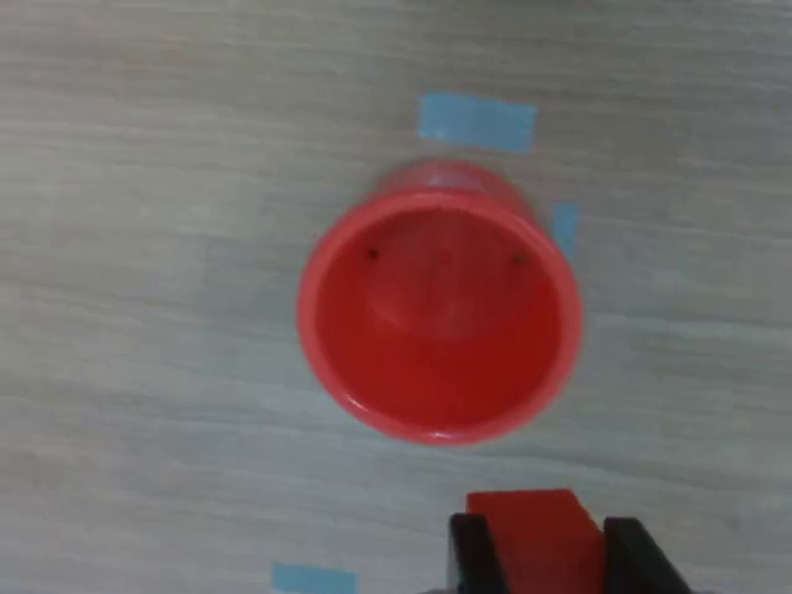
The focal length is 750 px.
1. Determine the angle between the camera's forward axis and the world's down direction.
roughly 26°
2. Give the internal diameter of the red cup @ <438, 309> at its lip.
roughly 3 inches
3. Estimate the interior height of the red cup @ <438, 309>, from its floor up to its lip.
roughly 3 inches
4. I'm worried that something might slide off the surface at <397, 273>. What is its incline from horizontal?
roughly 8°
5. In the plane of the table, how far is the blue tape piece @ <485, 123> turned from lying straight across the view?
roughly 8°
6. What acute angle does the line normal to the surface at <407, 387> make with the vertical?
roughly 88°
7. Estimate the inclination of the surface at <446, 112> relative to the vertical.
roughly 90°
